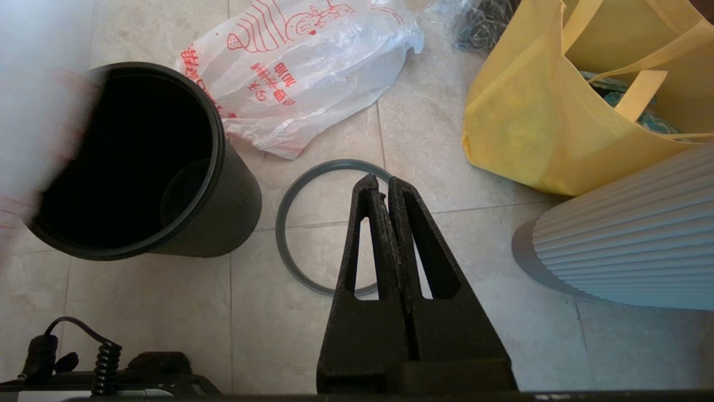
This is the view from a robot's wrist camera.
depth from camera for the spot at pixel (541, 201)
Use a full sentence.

The spot at pixel (541, 201) appears at a camera distance of 0.674 metres.

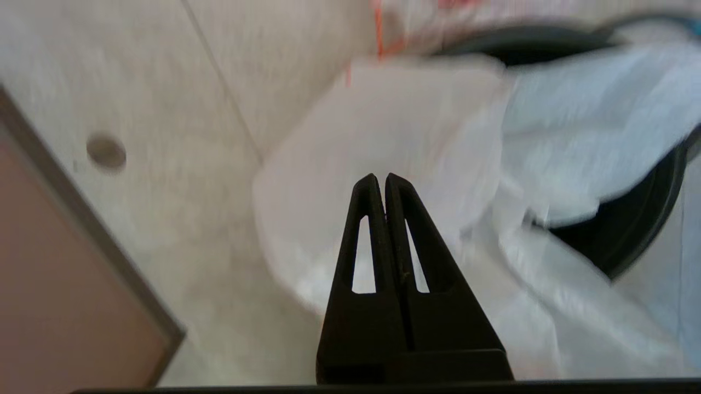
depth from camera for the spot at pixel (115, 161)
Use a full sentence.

The spot at pixel (115, 161) appears at a camera distance of 0.556 metres.

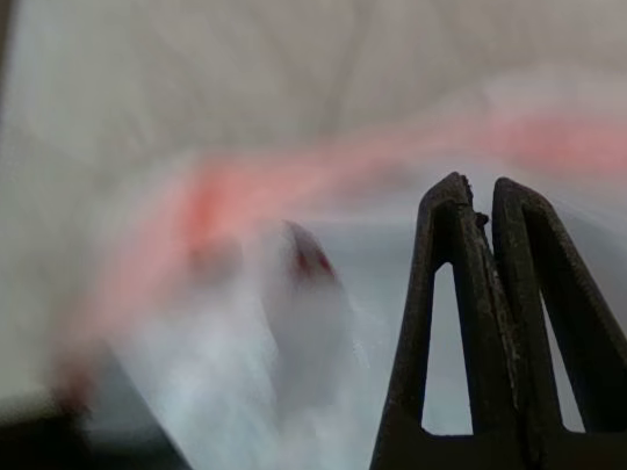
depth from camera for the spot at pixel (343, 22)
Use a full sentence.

The spot at pixel (343, 22) appears at a camera distance of 0.487 metres.

